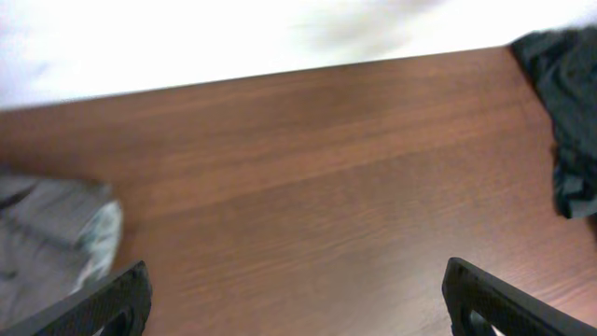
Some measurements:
I need to move sideways to line up with the shorts @ (42, 237), and the move is 20.3 centimetres to the left.
The gripper's remaining advance to be level with the shorts @ (42, 237) is 11.7 centimetres.
